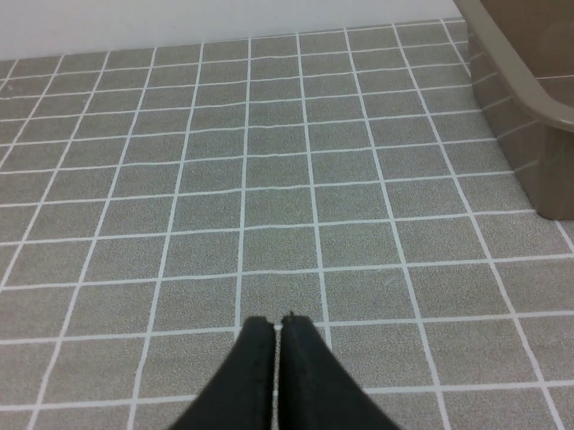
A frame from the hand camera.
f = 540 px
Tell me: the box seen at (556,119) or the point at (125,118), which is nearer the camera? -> box seen at (556,119)
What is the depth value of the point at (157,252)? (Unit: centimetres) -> 33.1
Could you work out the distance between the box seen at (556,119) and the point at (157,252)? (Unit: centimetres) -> 22.8
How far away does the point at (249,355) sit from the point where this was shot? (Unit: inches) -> 3.7
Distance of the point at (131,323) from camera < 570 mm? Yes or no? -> yes
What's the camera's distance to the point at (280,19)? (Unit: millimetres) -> 555
